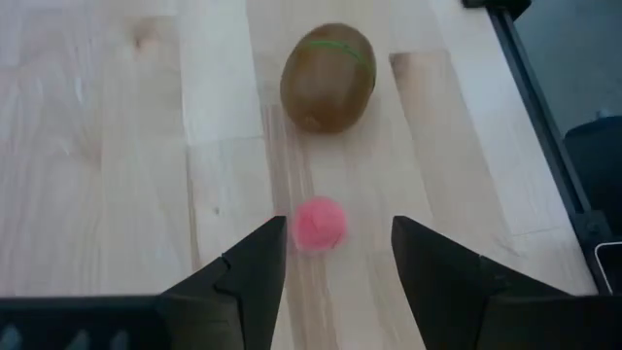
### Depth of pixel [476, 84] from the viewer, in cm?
22.6 cm

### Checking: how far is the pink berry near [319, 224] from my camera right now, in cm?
15.5 cm

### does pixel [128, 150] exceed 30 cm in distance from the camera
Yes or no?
no

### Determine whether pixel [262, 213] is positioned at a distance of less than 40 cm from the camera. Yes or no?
yes

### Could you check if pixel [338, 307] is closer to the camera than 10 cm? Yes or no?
no

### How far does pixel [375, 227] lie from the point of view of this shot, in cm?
18.4 cm

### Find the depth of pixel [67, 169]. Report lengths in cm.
17.7 cm

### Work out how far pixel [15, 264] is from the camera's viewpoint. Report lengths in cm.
16.0 cm

